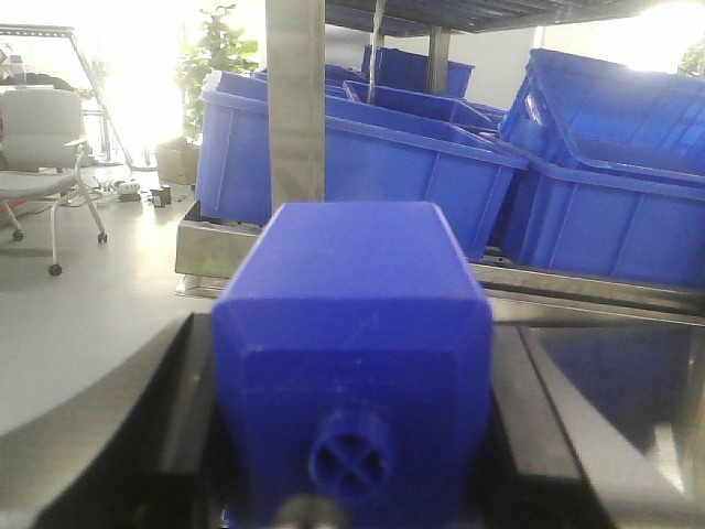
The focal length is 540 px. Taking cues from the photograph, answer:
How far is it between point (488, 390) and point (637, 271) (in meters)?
0.82

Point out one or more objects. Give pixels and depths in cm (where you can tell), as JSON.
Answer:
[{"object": "potted plant", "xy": [220, 50]}, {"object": "office chair", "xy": [44, 143], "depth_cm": 274.8}]

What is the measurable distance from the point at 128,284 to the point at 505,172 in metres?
2.10

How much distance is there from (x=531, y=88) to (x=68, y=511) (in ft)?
3.14

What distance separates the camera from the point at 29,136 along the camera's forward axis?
2736mm

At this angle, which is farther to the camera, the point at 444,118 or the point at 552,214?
the point at 444,118

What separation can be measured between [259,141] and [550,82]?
0.60 metres

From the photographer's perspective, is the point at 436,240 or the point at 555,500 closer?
the point at 555,500

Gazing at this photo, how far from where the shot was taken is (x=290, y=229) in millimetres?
108

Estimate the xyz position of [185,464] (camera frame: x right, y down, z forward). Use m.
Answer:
(-0.021, 0.031, 0.075)

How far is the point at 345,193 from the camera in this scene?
0.76 meters

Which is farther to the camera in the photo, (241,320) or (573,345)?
(573,345)

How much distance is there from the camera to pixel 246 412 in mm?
81

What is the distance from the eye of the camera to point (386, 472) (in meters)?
0.08

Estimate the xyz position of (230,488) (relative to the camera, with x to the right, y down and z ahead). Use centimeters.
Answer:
(-1.8, 4.1, 9.0)

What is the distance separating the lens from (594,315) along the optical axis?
2.478ft

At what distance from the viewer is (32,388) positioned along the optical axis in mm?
1731

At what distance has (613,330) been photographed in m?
0.74
